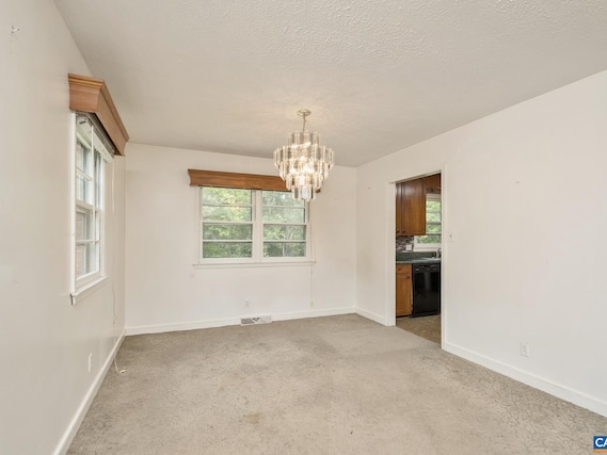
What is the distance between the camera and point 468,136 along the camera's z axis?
3311 millimetres

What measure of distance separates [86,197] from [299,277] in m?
3.16

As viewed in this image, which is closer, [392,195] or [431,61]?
[431,61]

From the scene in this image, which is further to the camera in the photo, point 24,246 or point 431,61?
point 431,61

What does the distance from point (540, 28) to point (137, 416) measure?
3.62 metres

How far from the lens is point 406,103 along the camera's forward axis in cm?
281

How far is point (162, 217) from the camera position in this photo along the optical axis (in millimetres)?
4065

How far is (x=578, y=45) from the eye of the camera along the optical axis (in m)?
1.99

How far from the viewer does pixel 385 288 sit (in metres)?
4.53

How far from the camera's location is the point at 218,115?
3026 mm

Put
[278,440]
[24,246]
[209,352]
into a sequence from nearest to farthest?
1. [24,246]
2. [278,440]
3. [209,352]

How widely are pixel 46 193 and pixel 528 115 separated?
3.64m

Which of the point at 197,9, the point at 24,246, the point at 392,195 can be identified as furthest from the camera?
the point at 392,195

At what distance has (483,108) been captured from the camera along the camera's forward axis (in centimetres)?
292

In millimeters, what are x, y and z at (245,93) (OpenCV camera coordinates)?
(-497, -1146, 2563)

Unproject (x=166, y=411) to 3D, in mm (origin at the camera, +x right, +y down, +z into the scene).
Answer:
(-1018, 1370, 2206)

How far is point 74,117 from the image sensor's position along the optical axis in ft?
6.14

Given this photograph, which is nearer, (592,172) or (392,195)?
(592,172)

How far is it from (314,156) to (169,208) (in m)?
2.43

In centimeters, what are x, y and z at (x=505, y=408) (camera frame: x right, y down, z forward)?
(151, 137, 235)

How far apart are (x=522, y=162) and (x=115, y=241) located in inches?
163

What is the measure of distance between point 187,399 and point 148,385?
1.53 feet

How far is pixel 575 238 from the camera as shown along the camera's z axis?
8.09 feet
